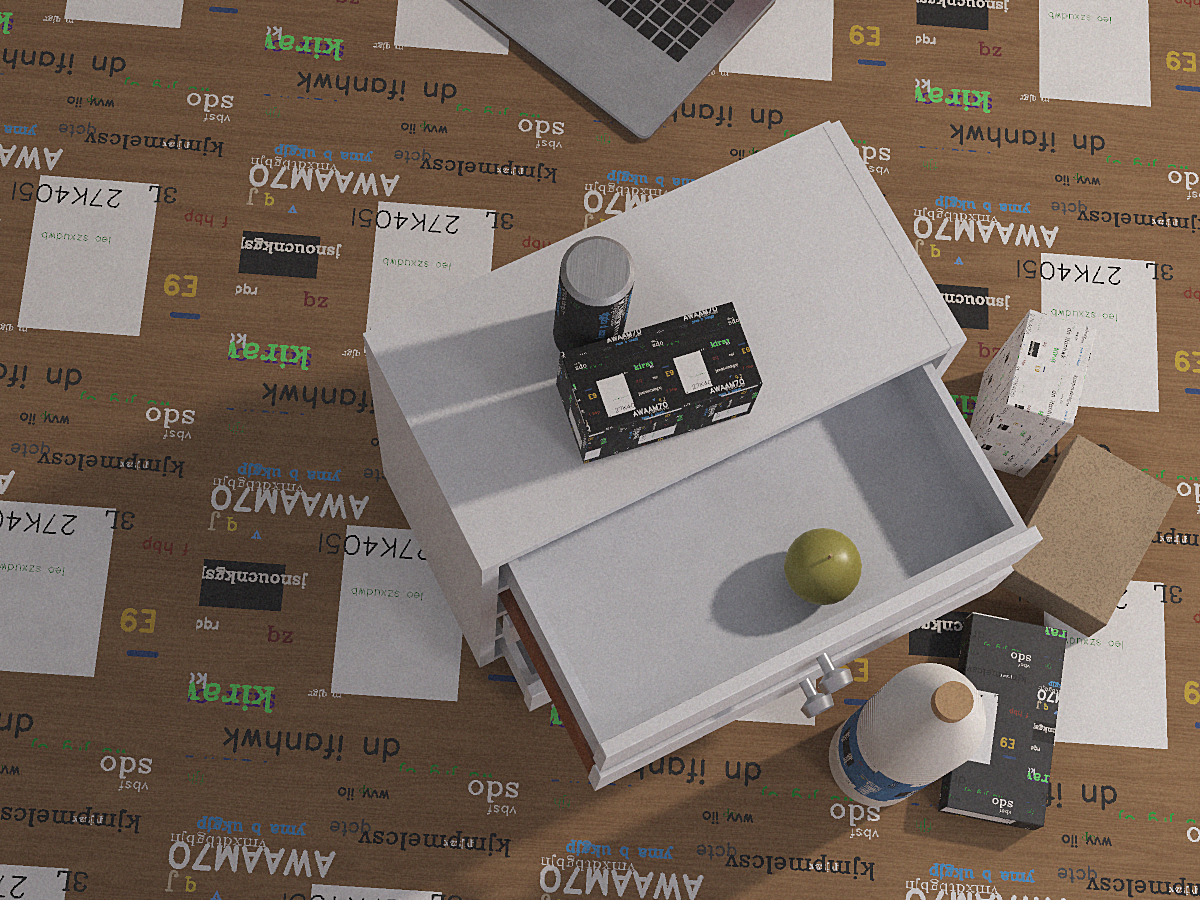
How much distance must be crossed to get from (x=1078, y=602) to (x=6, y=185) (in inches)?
43.03

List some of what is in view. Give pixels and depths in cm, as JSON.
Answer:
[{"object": "box", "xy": [1031, 391], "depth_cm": 177.1}]

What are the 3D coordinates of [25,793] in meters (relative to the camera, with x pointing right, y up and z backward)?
(-0.510, -0.305, -1.783)

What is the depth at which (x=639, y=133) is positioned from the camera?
199.3 cm

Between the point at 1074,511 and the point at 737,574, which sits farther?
the point at 1074,511

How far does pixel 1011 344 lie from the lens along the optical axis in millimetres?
1837

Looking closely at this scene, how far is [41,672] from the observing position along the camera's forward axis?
1814mm

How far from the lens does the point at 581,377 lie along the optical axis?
4.751ft

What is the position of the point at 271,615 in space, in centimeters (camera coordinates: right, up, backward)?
(-30.1, -15.2, -184.2)

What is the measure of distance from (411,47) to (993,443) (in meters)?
0.700

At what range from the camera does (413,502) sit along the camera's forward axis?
5.704 ft

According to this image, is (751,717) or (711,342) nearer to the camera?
(711,342)

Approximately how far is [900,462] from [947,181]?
0.497 m

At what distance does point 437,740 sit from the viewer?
1.818 meters

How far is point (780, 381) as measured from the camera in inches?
60.39

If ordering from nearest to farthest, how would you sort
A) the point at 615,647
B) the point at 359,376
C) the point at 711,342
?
the point at 711,342, the point at 615,647, the point at 359,376

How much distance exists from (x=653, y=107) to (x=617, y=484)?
0.622m

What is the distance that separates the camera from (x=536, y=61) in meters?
2.022
